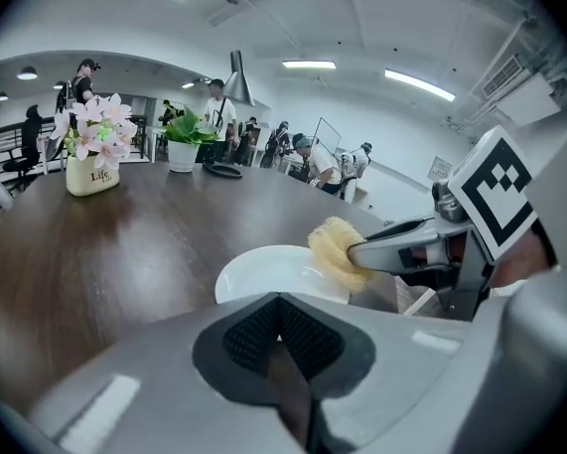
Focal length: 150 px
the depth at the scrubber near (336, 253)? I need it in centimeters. around 16.6 cm
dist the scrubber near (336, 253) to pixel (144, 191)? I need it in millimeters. around 375 mm
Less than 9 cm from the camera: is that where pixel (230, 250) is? no
